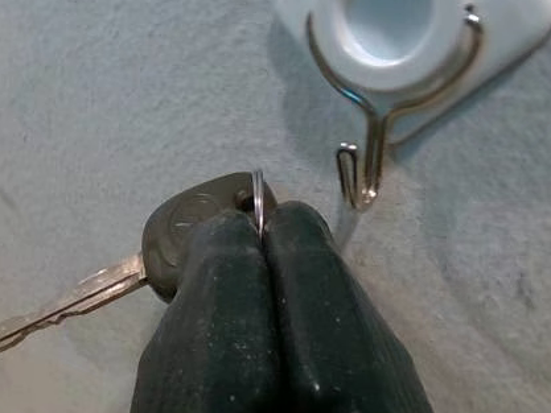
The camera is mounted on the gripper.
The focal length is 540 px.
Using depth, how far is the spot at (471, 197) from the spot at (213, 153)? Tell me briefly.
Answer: Straight-line distance, the spot at (471, 197) to the spot at (213, 153): 7.3cm.
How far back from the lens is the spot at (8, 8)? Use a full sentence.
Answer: The camera's distance to the spot at (8, 8) comes out to 19.3cm.
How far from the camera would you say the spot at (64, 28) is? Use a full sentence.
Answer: As far as I can tell, the spot at (64, 28) is 17.8cm from the camera.
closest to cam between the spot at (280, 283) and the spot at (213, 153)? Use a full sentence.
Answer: Of the spot at (280, 283) and the spot at (213, 153), the lower depth value goes to the spot at (280, 283).
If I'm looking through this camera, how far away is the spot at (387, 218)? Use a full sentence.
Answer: Along the camera's viewing axis, the spot at (387, 218) is 13.3cm out.
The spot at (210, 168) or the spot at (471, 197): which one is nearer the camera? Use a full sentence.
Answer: Checking the spot at (210, 168) against the spot at (471, 197), the one with less depth is the spot at (471, 197).
